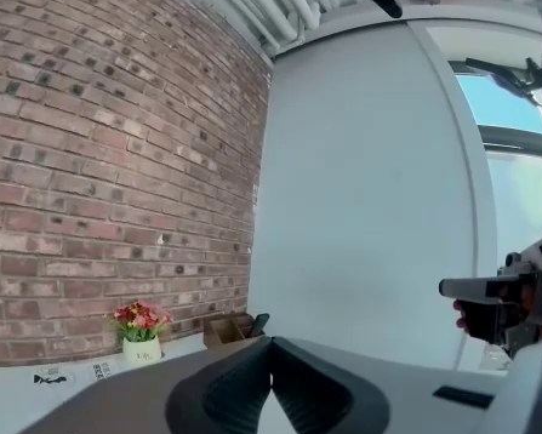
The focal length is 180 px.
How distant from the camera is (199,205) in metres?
0.76

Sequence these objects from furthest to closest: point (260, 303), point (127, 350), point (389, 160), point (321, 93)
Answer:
point (321, 93) > point (260, 303) > point (389, 160) > point (127, 350)

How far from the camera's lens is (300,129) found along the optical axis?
1.05 m

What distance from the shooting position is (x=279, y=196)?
102.2 cm

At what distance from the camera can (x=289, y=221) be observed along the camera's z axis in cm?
95.2

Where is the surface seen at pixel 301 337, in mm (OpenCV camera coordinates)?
(152, 577, 757)

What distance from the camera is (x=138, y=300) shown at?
1.641ft

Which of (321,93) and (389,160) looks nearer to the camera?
(389,160)

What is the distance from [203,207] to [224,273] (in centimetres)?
33.6

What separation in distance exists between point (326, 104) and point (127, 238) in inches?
46.02

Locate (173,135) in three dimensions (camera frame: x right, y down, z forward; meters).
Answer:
(-0.379, -0.337, 0.665)

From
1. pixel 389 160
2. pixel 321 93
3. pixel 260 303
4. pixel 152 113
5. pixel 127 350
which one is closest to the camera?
pixel 127 350

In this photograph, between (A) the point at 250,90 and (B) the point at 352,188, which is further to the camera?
(A) the point at 250,90

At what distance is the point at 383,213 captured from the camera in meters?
0.71

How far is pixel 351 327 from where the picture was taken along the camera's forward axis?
2.150ft

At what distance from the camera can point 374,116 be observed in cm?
82.2

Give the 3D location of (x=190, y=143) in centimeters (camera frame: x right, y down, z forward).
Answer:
(-33.4, -32.0, 73.2)

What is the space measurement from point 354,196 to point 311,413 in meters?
0.84

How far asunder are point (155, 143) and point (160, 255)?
0.41 meters

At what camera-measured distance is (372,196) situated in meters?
0.75

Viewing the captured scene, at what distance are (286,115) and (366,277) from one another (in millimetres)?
1046

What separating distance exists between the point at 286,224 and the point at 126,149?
0.77 metres
